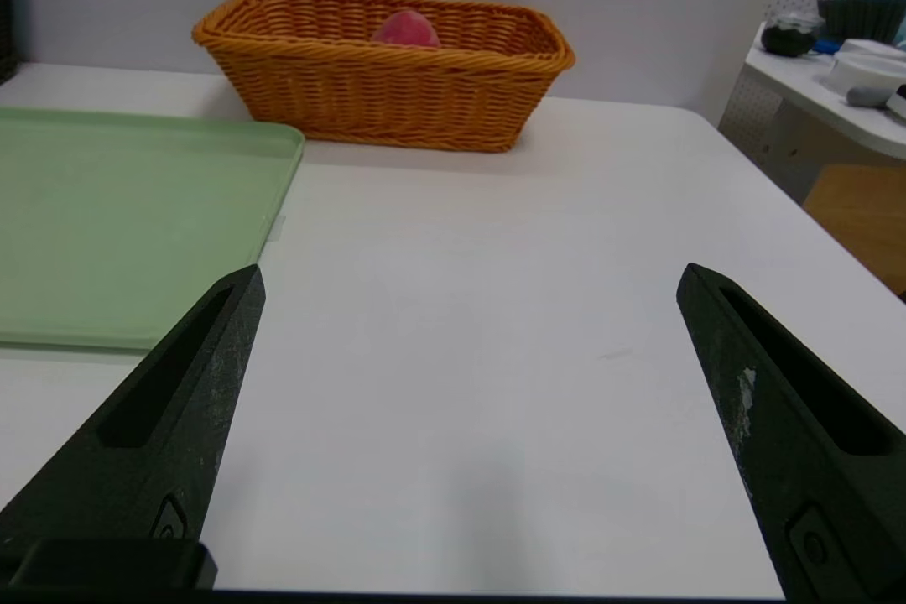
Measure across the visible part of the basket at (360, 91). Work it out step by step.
Physical size ≈ 25.6 cm
Edges: (218, 63), (554, 81)
Size in the image = √((554 − 218)² + (81 − 63)²) = 336 px
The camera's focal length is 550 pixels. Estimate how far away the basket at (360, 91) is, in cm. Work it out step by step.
Depth = focal length × physical size / size in the image = 550 × 25.6 / 336 = 41.9 cm
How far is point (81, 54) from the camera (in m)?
0.578
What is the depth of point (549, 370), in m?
0.274
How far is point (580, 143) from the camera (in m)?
0.509
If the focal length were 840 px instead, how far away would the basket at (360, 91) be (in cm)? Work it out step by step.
Depth = focal length × physical size / size in the image = 840 × 25.6 / 336 = 64.0 cm
